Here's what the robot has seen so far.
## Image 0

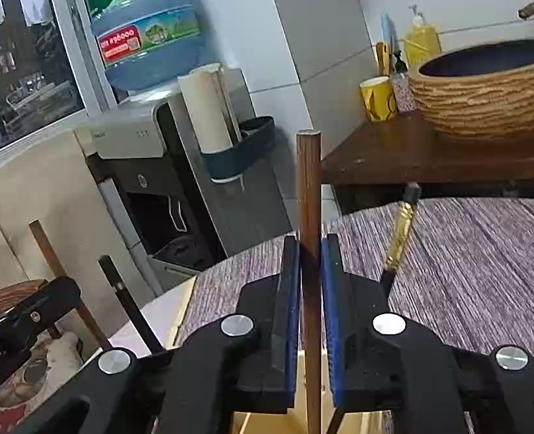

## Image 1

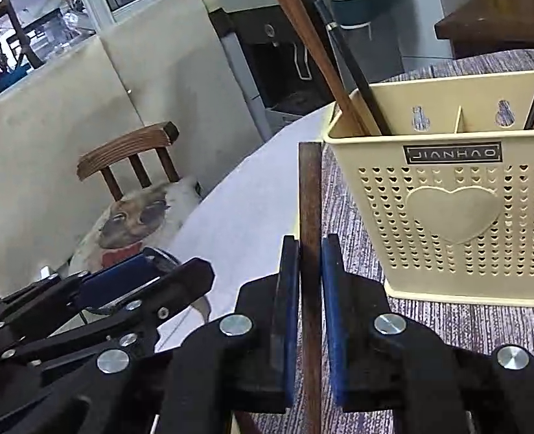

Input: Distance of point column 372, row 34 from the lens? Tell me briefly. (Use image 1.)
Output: About 84.9 centimeters from the camera.
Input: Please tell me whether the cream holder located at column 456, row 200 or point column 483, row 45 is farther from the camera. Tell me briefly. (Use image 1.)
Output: Point column 483, row 45, by depth.
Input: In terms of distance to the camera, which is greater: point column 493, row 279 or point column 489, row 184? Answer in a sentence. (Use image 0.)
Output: I'd go with point column 489, row 184.
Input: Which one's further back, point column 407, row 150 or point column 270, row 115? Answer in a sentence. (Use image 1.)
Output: It's point column 270, row 115.
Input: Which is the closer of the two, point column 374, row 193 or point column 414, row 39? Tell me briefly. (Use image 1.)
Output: Point column 374, row 193, I think.
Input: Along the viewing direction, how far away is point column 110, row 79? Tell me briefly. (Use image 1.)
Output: Close to 88.7 centimeters.
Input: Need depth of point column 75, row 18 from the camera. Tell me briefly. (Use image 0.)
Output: 92.1 centimeters.
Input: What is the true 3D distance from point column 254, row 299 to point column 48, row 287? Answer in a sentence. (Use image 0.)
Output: It's about 14.1 centimeters.
